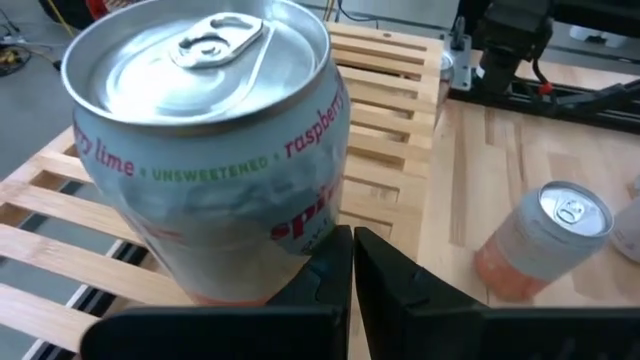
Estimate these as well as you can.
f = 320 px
How far is the point at [415, 292] from me, looking through this camera in meters?
=> about 0.062 metres
Tell me the distance from the camera to the point at [104, 275]. [meters]
=> about 0.161 metres
How far back from the lens is the point at [398, 37] in meters?
=> about 0.327 metres
